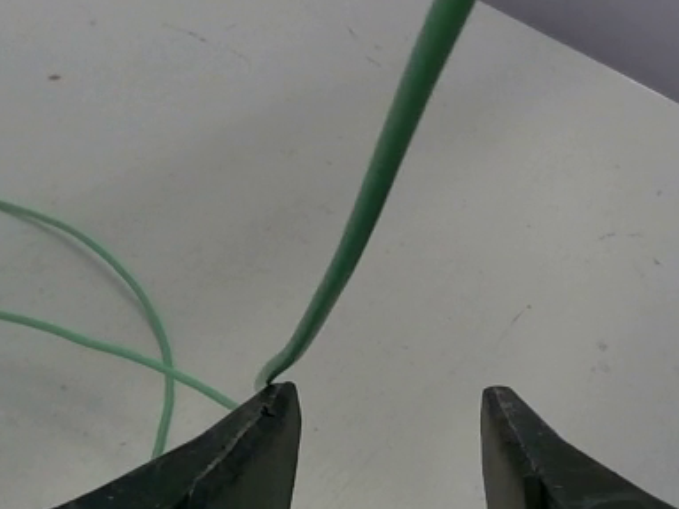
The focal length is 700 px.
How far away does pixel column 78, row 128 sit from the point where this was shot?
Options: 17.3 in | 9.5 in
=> 17.3 in
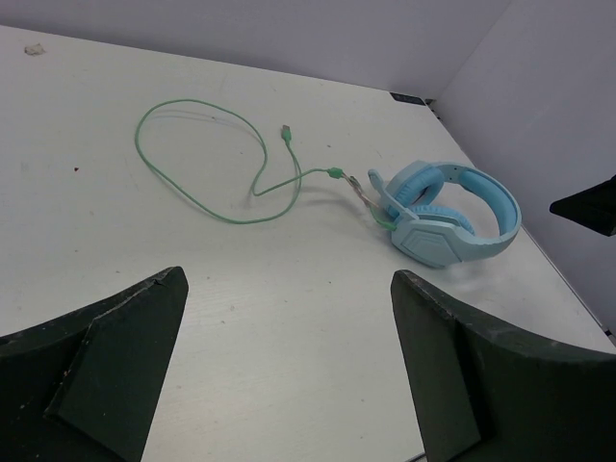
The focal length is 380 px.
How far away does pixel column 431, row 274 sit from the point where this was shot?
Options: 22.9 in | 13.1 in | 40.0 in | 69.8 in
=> 22.9 in
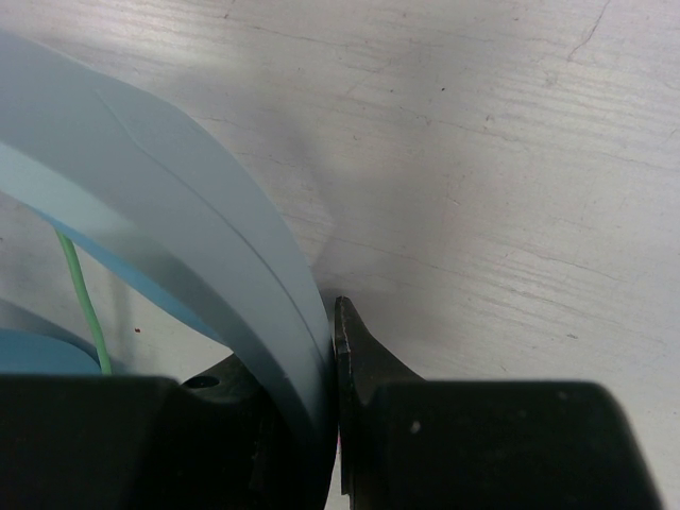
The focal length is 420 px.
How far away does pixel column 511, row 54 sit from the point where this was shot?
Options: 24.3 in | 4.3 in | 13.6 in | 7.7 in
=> 4.3 in
